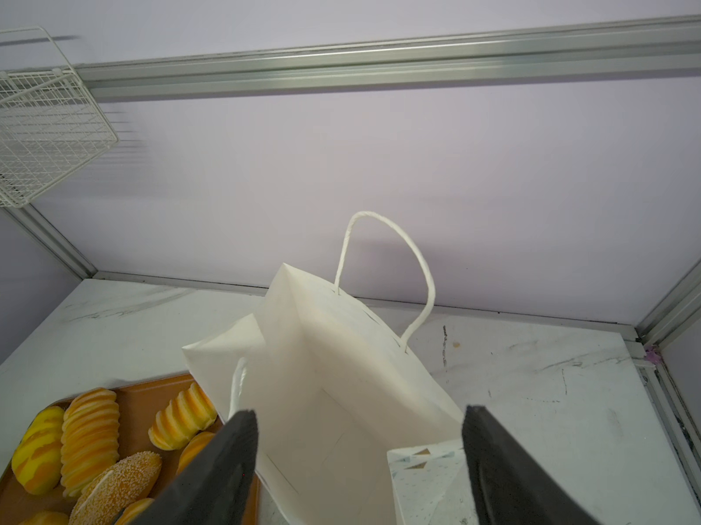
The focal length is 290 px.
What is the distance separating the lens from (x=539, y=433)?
0.397 meters

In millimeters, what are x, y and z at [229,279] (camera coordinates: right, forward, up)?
(-266, 656, -34)

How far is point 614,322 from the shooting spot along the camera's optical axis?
0.497m

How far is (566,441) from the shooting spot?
38.8 centimetres

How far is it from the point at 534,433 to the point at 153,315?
0.701m

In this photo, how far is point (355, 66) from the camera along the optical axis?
29.4cm

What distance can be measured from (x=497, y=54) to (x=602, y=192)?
218 millimetres

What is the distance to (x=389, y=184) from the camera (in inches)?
15.98

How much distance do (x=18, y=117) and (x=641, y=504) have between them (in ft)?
3.182

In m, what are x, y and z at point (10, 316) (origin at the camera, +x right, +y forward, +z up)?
(-0.709, 0.632, -0.104)

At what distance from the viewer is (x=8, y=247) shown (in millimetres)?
622

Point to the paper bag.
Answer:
(328, 364)

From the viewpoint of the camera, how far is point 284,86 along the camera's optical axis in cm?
31.5

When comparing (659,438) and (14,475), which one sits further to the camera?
(14,475)

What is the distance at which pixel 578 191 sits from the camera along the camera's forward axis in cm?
35.5

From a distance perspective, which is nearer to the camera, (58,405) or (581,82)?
(581,82)

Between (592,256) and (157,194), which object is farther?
(157,194)

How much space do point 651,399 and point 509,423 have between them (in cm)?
20.8
